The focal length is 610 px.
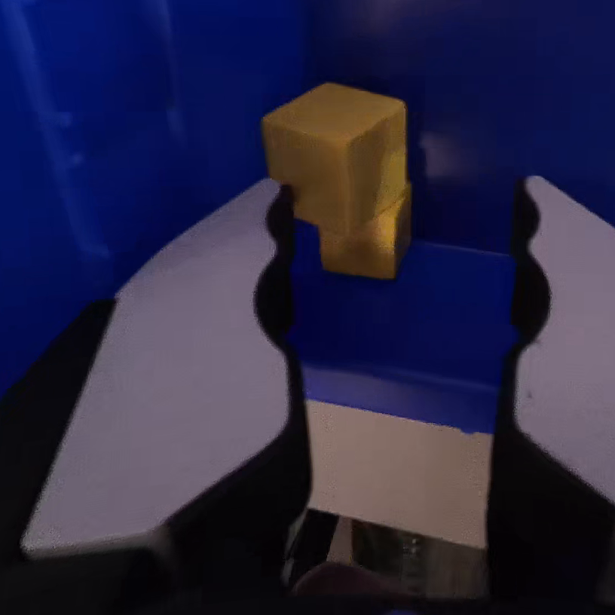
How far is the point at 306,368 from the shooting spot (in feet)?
0.484

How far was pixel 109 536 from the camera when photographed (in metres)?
0.069

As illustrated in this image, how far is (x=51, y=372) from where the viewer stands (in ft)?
0.288

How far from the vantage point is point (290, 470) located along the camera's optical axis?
0.076 meters

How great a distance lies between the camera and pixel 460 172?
153 millimetres

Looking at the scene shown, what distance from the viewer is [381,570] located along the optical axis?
123.3 centimetres

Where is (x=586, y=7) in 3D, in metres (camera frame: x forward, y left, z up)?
(0.117, -0.062, 0.066)

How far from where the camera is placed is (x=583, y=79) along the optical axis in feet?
0.415

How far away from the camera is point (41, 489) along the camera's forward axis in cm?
7.4

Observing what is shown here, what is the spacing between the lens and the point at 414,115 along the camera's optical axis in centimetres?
14.8
